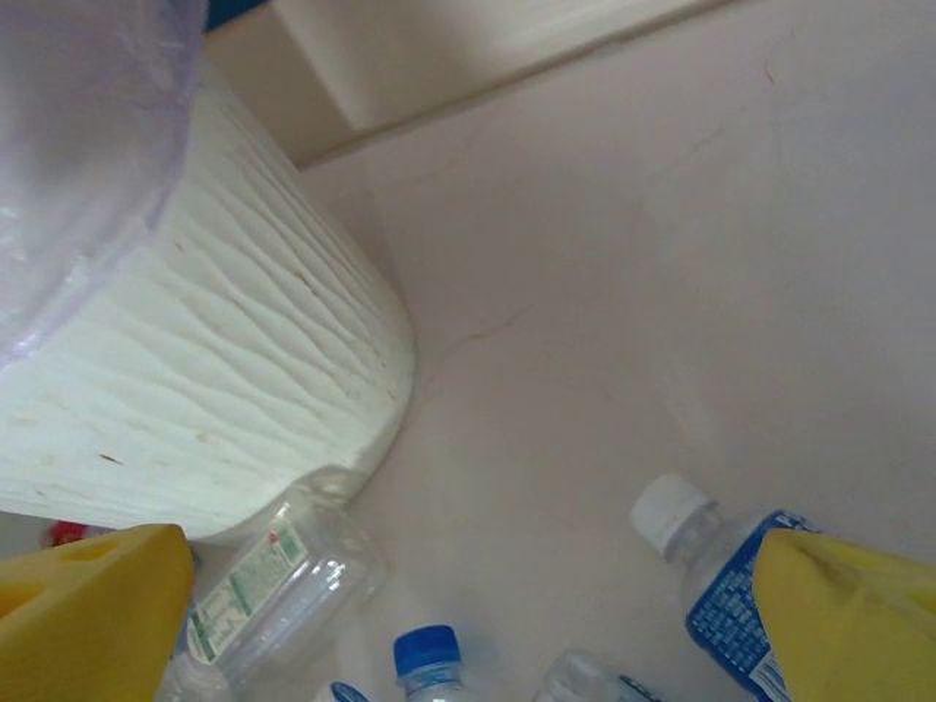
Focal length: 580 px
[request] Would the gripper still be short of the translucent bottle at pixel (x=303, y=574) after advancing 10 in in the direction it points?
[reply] No
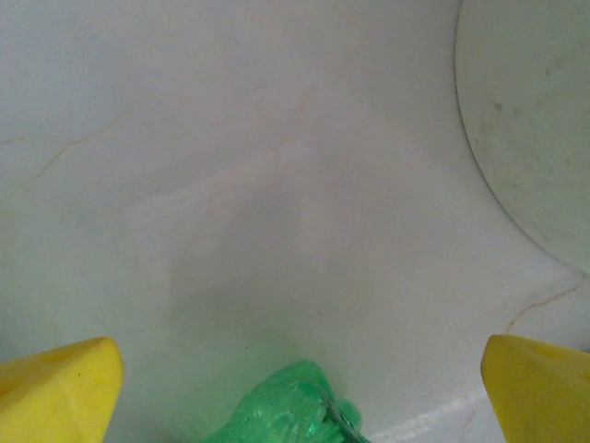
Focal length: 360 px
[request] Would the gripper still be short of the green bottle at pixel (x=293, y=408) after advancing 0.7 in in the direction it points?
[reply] Yes
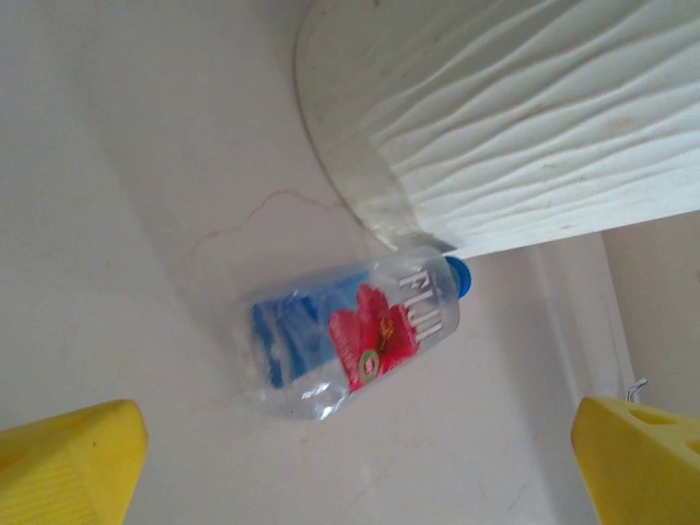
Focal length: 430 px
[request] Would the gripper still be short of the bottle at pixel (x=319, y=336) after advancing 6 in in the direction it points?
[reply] No
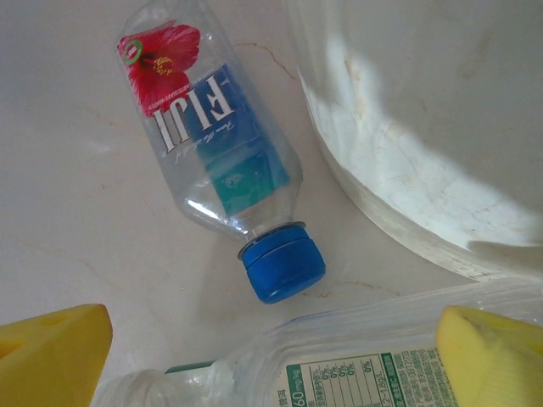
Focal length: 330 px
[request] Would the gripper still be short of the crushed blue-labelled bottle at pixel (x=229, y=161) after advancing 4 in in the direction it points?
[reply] No
